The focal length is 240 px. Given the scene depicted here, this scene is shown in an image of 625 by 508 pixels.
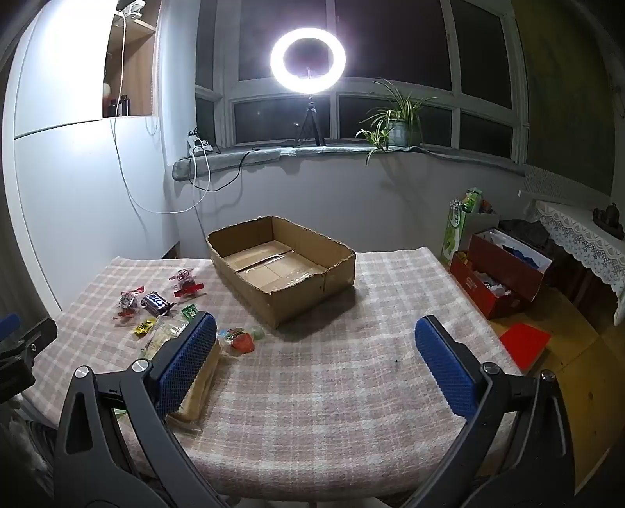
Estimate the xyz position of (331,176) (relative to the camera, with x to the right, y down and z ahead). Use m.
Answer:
(0.059, -0.236, 0.788)

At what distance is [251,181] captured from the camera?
2.597 feet

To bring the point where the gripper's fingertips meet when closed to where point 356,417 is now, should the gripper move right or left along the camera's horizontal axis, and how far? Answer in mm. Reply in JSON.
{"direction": "right", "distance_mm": 40}

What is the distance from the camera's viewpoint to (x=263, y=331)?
0.304 metres

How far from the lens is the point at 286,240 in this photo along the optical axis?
0.517m

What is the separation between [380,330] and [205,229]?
78.2cm

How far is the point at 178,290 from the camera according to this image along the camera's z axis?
1.143ft

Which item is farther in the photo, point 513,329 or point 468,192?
point 468,192

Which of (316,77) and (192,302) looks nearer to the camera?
(192,302)

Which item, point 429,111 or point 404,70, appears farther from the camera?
point 429,111

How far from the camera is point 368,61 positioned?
1185 millimetres

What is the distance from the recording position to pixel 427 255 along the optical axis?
18.19 inches

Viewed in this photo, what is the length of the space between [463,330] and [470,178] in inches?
29.70

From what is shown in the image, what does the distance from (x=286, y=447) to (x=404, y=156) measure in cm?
84.3

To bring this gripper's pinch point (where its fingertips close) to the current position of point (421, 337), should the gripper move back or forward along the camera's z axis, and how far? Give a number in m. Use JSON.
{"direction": "back", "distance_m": 0.030}

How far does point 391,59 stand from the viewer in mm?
1168

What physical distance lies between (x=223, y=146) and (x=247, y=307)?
134.4 centimetres

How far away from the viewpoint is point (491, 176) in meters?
0.769

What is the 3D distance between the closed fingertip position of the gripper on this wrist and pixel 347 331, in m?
0.193

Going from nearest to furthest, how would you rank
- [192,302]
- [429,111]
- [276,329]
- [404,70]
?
[276,329], [192,302], [404,70], [429,111]

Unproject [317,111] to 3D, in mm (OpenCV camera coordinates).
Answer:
(24, -854, 1355)

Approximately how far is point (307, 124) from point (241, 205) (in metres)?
0.384

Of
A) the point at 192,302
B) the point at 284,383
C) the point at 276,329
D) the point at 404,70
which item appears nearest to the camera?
the point at 284,383

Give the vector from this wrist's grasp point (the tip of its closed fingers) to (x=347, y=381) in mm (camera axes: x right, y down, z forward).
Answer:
(35, 108, 100)

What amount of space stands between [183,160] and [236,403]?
2.707ft

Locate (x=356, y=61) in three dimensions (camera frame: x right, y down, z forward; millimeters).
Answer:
(271, -1182, 1188)

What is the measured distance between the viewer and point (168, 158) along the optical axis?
75.4 centimetres
